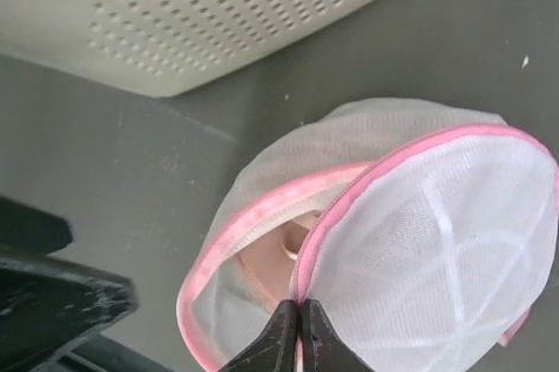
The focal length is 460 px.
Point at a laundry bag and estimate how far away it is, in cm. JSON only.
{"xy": [404, 214], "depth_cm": 16.0}
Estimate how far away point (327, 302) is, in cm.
15.8
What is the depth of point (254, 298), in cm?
25.7
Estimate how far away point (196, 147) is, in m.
0.34
